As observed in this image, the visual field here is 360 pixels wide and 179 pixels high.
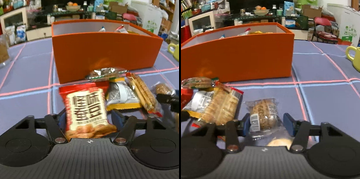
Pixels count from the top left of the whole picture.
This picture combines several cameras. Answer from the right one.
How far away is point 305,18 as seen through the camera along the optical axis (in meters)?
1.21

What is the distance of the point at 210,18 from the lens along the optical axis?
1207mm

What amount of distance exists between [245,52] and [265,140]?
6.11 inches

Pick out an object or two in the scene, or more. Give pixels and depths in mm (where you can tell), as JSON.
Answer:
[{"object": "orange rectangular cardboard box", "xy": [235, 57], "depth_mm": 199}, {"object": "purple grid-lined table", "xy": [328, 103], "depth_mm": 192}, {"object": "clear-wrapped round oat biscuit", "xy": [264, 114]}]

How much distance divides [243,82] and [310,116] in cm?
15.4

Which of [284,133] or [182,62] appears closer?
[284,133]

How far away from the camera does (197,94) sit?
0.537 ft

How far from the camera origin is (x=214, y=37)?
301mm

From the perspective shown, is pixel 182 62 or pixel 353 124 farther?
pixel 182 62

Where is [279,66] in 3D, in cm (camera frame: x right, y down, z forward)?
(1.9, -4.8, 22.8)

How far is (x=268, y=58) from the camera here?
8.30 inches

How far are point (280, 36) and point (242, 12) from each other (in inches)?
58.80

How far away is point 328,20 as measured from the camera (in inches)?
51.10

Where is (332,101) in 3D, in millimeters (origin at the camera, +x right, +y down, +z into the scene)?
(123, 25, 194)

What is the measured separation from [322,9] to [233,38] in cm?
184.4

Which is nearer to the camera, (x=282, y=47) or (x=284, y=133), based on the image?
(x=284, y=133)

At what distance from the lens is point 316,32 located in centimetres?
119.0

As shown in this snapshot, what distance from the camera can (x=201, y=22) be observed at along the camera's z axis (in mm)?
1257
